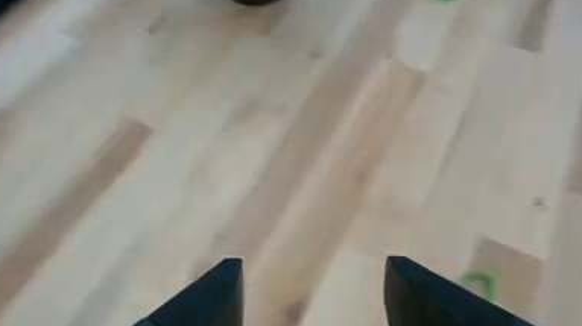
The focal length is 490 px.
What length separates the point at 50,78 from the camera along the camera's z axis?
437 millimetres

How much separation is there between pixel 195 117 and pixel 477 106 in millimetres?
247

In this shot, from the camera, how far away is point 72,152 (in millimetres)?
389

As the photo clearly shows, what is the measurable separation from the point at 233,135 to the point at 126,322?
17.1 centimetres

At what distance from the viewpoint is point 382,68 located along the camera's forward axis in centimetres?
46.7

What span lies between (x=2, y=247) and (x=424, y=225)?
30.4cm

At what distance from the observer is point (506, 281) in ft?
1.122

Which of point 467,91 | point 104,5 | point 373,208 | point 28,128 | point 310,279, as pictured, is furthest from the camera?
point 104,5

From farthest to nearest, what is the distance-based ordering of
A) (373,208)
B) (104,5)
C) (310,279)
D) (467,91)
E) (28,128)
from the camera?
(104,5) → (467,91) → (28,128) → (373,208) → (310,279)

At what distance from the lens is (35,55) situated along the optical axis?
45.3 cm

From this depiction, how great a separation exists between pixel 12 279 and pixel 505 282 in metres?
0.338

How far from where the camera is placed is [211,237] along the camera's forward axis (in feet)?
1.147

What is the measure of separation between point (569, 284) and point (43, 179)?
15.46 inches

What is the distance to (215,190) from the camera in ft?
1.229

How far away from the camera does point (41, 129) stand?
15.81 inches

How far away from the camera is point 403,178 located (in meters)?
0.392

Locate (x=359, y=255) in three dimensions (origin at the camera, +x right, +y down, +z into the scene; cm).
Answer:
(4.8, 6.6, 34.8)

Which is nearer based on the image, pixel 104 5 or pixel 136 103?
pixel 136 103

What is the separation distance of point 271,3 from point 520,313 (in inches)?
14.54

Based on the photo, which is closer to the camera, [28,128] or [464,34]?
[28,128]

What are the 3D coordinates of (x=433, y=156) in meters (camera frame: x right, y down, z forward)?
(0.116, -0.004, 0.406)

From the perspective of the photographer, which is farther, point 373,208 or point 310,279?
point 373,208

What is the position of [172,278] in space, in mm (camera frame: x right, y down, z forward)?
(-81, 79, 329)
